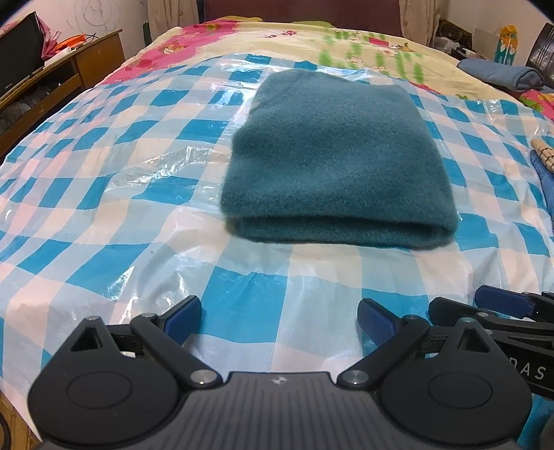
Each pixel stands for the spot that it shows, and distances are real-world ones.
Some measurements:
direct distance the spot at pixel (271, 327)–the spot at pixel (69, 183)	353 millimeters.
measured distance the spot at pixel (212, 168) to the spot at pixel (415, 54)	666 millimeters.
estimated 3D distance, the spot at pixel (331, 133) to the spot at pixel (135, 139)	261 millimeters.
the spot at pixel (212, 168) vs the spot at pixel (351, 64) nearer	The spot at pixel (212, 168).
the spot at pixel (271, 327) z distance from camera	151 millimeters.
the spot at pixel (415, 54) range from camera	495 millimeters.
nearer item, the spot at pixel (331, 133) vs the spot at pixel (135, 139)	The spot at pixel (331, 133).
